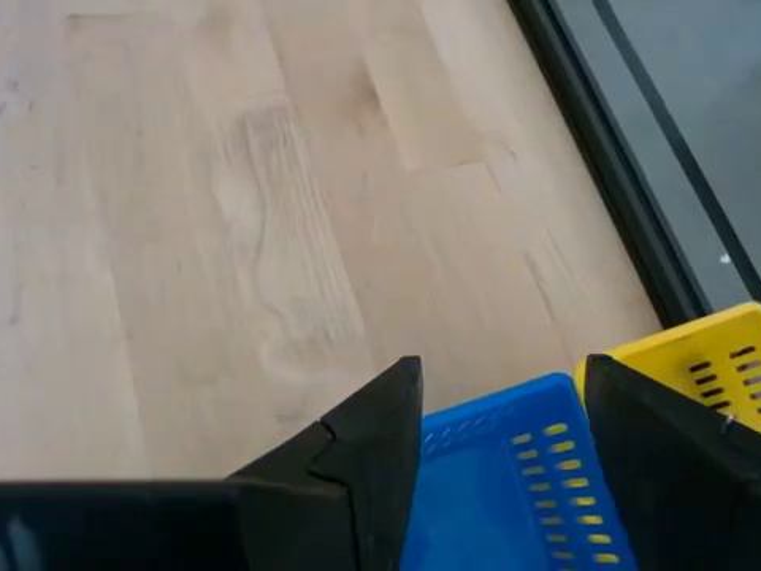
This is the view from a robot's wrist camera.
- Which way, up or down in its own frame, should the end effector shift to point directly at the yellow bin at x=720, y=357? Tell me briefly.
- Move down.
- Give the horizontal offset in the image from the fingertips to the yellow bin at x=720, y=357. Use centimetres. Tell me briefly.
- I'd say 12.1 cm right.
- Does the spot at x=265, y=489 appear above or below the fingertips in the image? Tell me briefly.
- The spot at x=265, y=489 appears below the fingertips in the image.
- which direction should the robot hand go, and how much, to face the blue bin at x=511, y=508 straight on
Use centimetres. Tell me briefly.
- Move 1.4 cm right and 11.0 cm down.
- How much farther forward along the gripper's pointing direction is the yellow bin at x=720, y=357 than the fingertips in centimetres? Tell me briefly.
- Approximately 12.8 cm.
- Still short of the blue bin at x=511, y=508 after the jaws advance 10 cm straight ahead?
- nope
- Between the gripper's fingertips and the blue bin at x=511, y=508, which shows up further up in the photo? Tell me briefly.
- In the photo, the gripper's fingertips appear further up.
